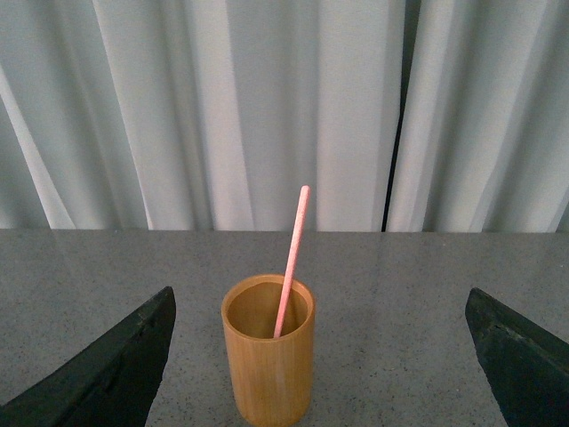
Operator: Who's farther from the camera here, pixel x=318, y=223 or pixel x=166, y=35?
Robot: Pixel x=318, y=223, I'd say.
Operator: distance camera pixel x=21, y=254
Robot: 23.7 inches, roughly.
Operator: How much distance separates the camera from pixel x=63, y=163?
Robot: That's 23.6 inches.
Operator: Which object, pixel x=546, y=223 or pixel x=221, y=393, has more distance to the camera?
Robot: Pixel x=546, y=223 is the farther one.
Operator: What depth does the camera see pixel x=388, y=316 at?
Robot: Depth: 18.3 inches.
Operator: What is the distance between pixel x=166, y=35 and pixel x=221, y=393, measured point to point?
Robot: Roughly 19.4 inches.
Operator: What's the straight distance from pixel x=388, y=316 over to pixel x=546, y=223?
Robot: About 15.3 inches.
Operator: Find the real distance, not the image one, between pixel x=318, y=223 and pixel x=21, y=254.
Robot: Straight line: 20.5 inches.
